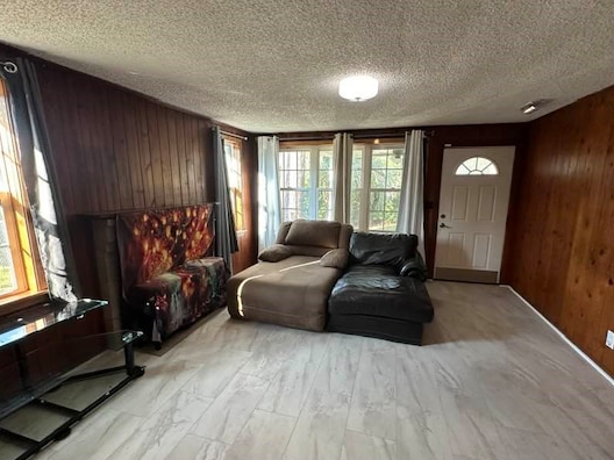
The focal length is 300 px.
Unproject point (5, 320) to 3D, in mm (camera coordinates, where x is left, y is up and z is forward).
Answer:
(1875, -563, 1854)

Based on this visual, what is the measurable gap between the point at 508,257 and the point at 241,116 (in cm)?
401

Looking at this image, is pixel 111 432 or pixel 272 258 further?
pixel 272 258

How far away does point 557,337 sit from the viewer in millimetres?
2705

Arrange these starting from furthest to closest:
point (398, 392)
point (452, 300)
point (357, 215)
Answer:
point (357, 215) → point (452, 300) → point (398, 392)

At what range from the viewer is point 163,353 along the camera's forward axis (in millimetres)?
2456

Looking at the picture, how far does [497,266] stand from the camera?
4.17 metres

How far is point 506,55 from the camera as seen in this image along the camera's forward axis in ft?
6.21

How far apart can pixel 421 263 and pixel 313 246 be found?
139cm

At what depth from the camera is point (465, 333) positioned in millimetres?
2768

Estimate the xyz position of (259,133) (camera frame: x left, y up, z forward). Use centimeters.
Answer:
(75, 154, 485)

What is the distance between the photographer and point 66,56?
201 cm

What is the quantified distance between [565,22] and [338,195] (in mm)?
3192

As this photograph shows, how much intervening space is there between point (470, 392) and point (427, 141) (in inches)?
130

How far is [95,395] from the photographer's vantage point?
6.40ft

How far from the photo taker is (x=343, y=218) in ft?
15.1

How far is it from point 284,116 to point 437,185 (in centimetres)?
231

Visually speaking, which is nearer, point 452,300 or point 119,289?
point 119,289

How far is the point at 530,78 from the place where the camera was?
2290 mm

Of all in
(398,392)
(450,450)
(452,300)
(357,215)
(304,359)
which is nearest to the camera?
(450,450)

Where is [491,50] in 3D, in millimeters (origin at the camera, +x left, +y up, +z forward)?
(-1114, 1082, 1838)

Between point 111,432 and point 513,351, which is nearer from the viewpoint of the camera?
point 111,432

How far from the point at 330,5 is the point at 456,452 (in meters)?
2.30
